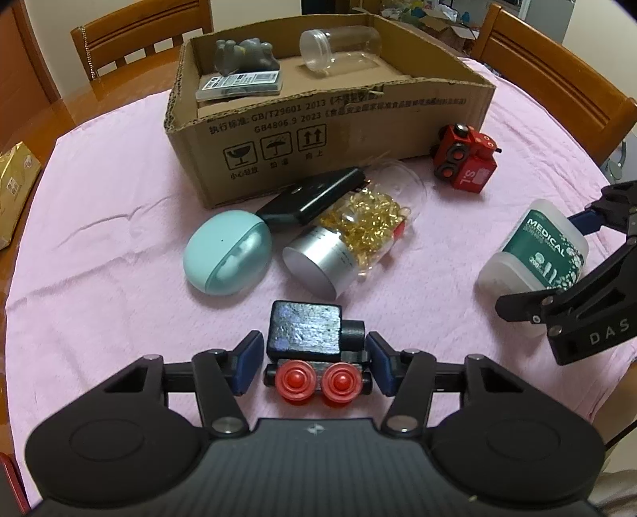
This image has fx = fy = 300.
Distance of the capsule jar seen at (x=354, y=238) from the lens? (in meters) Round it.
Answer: 0.16 m.
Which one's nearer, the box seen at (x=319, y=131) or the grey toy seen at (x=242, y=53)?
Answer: The box.
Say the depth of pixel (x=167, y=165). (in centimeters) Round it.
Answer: 24 cm.
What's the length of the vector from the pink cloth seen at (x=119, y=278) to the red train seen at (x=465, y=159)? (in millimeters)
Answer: 274 mm.
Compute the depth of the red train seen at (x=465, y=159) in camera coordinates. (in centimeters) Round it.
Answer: 20 cm.
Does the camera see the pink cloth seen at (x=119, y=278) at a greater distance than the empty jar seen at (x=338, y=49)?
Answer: No.
